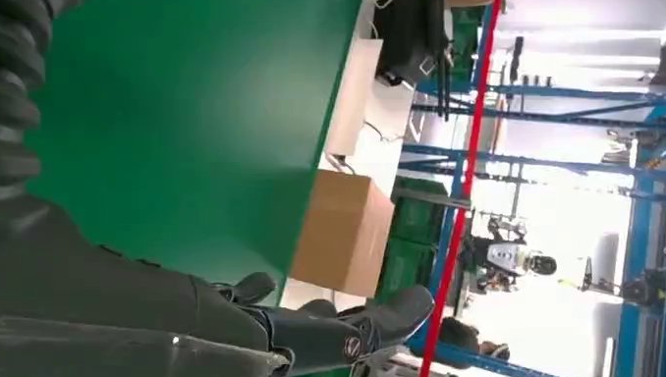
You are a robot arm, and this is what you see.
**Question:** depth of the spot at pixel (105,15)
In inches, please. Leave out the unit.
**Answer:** 15.5

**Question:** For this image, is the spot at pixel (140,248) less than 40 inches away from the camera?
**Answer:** yes

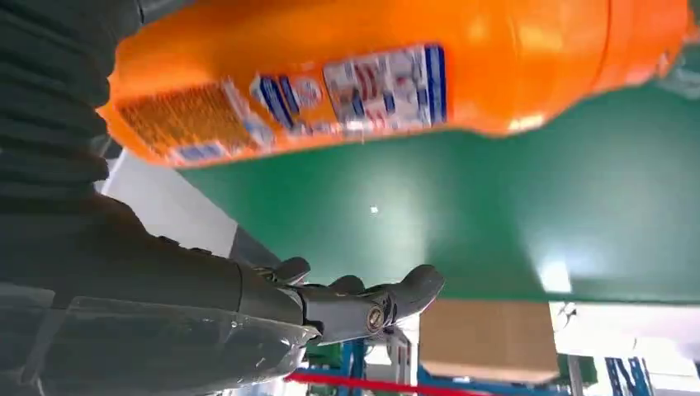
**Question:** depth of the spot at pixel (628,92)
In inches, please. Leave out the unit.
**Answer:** 9.2

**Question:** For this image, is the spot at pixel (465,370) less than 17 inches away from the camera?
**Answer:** no

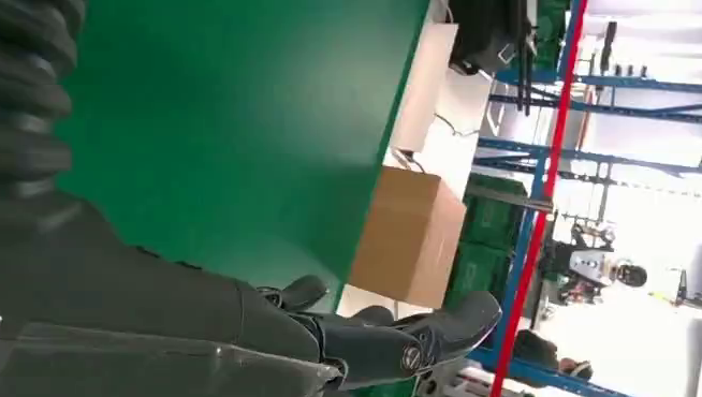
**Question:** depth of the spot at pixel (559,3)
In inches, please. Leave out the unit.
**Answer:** 107.3

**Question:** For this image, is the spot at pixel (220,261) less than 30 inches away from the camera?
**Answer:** yes

